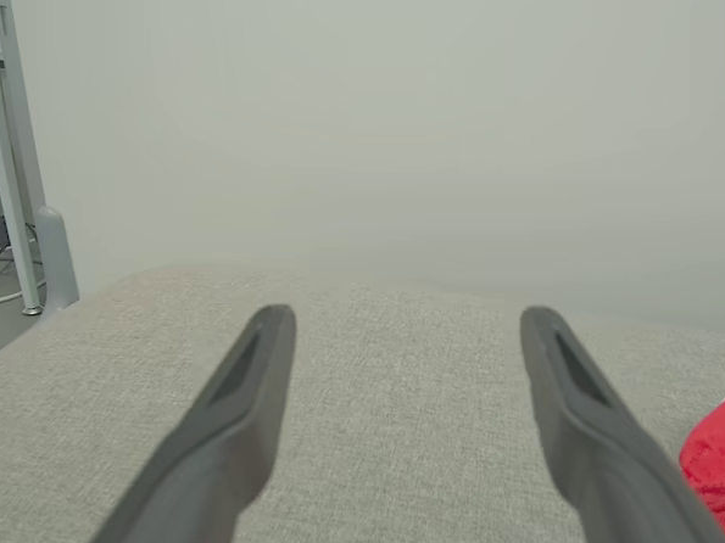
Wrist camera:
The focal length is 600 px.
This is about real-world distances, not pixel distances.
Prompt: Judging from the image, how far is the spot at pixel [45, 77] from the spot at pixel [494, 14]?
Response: Straight line: 23.3 in.

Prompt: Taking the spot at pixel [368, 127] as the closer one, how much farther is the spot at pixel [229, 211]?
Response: 4.4 in behind.

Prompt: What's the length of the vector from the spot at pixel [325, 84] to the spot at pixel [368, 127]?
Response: approx 2.7 in

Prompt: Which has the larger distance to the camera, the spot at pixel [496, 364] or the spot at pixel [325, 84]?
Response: The spot at pixel [325, 84] is deeper.

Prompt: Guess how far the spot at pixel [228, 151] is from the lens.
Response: It's 31.5 in away.

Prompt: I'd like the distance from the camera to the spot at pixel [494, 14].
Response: I'd estimate 24.9 in.

